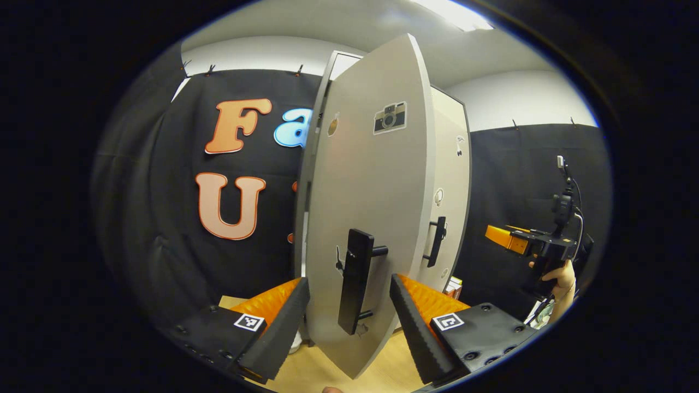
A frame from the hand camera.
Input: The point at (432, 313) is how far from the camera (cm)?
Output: About 7.8 centimeters
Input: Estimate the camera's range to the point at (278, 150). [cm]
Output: About 67.7 centimeters
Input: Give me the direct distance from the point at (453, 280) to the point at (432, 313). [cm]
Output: About 79.7 centimeters
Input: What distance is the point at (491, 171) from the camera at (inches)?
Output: About 43.0 inches
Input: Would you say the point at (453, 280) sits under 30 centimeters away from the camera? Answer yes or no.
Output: No
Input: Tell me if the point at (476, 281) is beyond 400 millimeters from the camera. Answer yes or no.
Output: Yes
